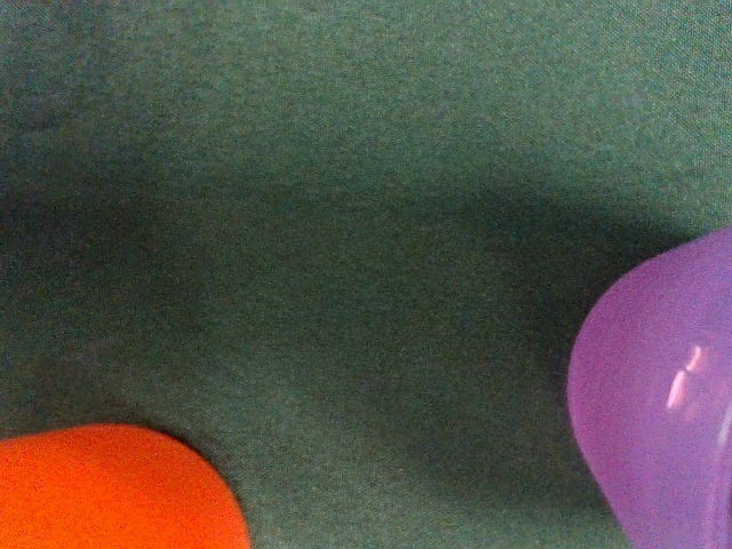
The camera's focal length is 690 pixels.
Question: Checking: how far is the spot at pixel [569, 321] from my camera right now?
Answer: Around 144 millimeters.

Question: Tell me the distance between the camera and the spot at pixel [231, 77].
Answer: Around 145 millimeters.

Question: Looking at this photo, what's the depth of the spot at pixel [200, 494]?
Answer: Around 126 millimeters.

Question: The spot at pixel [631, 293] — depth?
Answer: Around 122 millimeters.

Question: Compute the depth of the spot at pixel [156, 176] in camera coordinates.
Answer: Around 146 millimeters.

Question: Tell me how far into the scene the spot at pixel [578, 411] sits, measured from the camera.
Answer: Around 131 millimeters.

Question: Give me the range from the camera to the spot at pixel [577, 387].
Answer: Around 131 millimeters.

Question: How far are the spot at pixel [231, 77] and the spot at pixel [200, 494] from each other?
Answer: Around 83 millimeters.

